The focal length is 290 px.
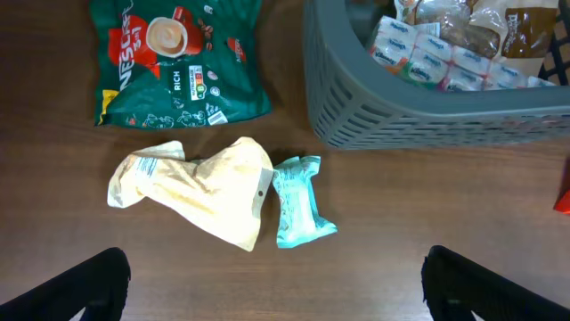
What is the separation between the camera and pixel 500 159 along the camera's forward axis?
47.0 centimetres

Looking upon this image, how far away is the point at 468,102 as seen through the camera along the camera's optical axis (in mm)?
157

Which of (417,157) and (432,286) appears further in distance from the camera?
(417,157)

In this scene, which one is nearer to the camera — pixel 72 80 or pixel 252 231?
pixel 252 231

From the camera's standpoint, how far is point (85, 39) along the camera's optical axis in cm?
44.0

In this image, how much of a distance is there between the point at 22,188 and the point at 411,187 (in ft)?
1.819

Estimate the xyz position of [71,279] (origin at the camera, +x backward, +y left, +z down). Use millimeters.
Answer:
(-71, 53, 29)

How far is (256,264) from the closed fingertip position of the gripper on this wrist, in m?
0.325

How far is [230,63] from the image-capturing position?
40.0 cm

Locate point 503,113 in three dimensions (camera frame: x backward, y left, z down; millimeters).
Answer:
(-160, -122, -27)

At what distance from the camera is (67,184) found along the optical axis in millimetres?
395

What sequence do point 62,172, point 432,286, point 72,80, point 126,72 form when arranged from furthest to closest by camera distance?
1. point 72,80
2. point 62,172
3. point 126,72
4. point 432,286

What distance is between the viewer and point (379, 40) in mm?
374

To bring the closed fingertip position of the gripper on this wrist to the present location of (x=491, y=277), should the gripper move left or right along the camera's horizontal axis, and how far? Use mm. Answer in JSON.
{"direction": "right", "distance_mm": 51}

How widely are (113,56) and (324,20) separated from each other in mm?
363

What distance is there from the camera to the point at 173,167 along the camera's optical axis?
0.386 m

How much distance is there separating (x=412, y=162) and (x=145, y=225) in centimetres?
40.5

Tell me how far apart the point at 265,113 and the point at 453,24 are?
308 millimetres

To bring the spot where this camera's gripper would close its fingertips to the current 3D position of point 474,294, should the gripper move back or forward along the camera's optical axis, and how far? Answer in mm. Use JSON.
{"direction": "back", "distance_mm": 24}

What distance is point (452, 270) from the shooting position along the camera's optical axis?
0.262ft

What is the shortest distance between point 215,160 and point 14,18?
38.6 cm

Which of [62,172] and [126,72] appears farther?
[62,172]

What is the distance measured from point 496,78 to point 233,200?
1.249 feet

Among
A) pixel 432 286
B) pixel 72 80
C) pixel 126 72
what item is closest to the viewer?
pixel 432 286

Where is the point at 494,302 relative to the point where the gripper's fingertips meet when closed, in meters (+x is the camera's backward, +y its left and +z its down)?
(0.030, -0.048, -0.002)

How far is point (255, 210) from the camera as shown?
38.8 cm

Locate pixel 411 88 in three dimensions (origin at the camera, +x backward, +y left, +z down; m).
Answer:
(-0.150, -0.065, -0.038)
